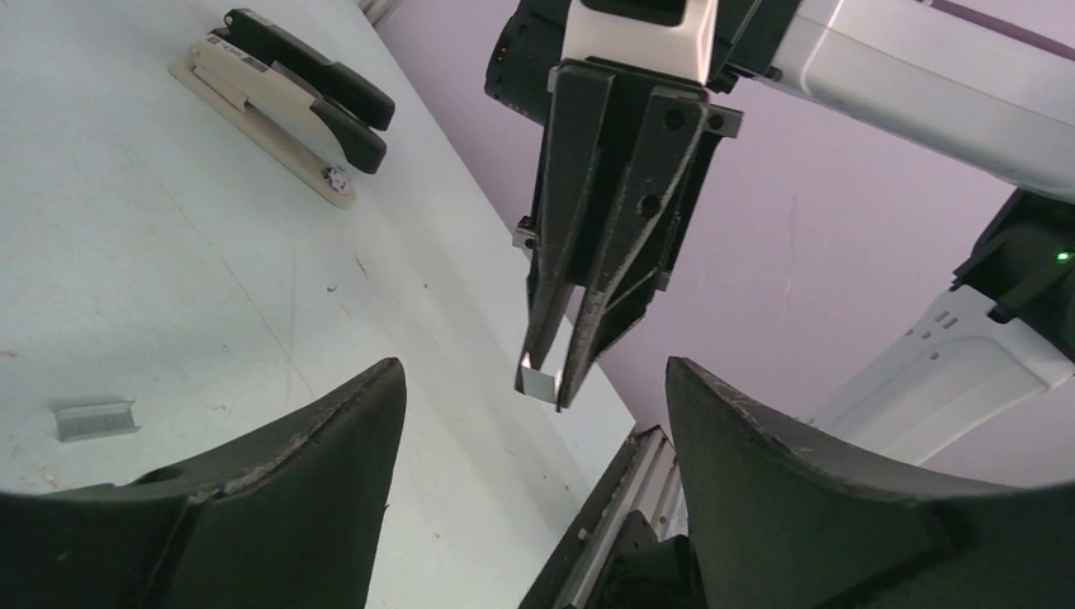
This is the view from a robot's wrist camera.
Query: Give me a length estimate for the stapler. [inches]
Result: 6.9
